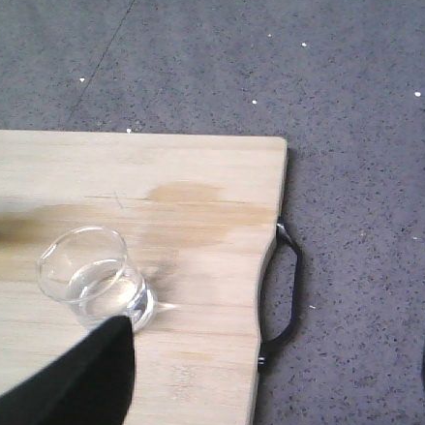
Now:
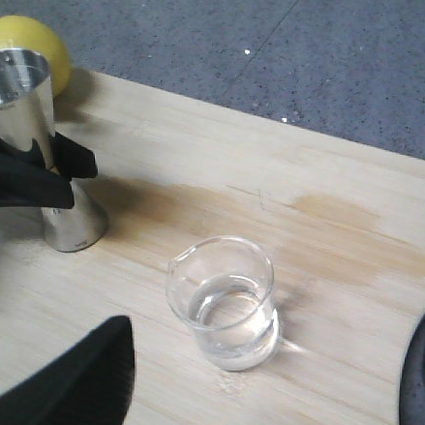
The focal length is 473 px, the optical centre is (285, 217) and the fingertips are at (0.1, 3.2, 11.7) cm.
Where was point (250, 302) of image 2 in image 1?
[123, 282]
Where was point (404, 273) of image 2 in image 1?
[246, 225]
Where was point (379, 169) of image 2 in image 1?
[214, 152]
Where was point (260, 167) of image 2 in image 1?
[112, 174]
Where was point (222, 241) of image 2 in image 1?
[77, 234]
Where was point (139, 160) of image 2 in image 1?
out of view
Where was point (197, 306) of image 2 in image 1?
[75, 295]
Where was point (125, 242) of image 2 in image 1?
[0, 268]
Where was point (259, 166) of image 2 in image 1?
[111, 173]
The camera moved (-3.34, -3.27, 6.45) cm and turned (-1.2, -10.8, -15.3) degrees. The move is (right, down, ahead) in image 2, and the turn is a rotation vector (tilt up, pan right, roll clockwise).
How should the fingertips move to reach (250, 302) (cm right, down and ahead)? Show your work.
Match in image 1: (123, 282)
Lens distortion: small
Corrected for the turn = (123, 282) rotated by (1.2, 10.8, 15.3) degrees = (207, 238)
Disparity in y = 238 - 302 = -64 px
Pixels from centre = 238 - 217 = 21 px
Depth = (focal length * move down - pixels from centre * move ahead) / disparity = (473 * (-3.27) - 21 * 6.45) / (-64) = (-1546.71 - 135.45) / (-64) = -1682.16 / (-64) = 26.3 cm
Right of the camera = (x - centre x) * depth / focal length = (250 - 285) * 26.3 / 473 = -1.9 cm
Down from the camera = (y - centre y) * depth / focal length = (302 - 217) * 26.3 / 473 = 4.7 cm
From the fingertips = (right, down, depth) - fingertips = (-1.9, 4.7, 26.3) - (0.1, 3.2, 11.7) = (-2.0, 1.5, 14.6) cm
Between the fingers? no
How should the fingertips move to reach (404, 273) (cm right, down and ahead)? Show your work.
Match in image 1: (246, 225)
Lens distortion: small
Corrected for the turn = (246, 225) rotated by (1.2, 10.8, 15.3) degrees = (335, 216)
Disparity in x = 335 - 404 = -69 px
Pixels from centre = 335 - 285 = 50 px
Depth = (focal length * move right - pixels from centre * move ahead) / disparity = (473 * (-3.34) - 50 * 6.45) / (-69) = (-1579.82 - 322.5) / (-69) = -1902.32 / (-69) = 27.6 cm
Right of the camera = (x - centre x) * depth / focal length = (404 - 285) * 27.6 / 473 = 6.9 cm
Down from the camera = (y - centre y) * depth / focal length = (273 - 217) * 27.6 / 473 = 3.3 cm
From the fingertips = (right, down, depth) - fingertips = (6.9, 3.3, 27.6) - (0.1, 3.2, 11.7) = (6.8, 0.1, 15.9) cm
Between the fingers? no
